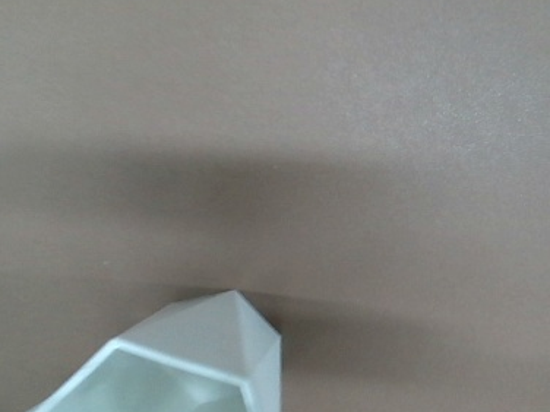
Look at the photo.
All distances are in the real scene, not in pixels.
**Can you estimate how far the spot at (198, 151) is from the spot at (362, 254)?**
About 3.6 inches.

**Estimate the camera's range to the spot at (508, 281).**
Looks like 10.1 inches.

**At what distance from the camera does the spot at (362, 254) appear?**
10.5 inches.

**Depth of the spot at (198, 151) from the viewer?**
It's about 10.7 inches away.

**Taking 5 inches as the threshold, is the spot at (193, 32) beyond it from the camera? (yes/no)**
yes

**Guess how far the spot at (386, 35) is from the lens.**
10.0 inches or so.

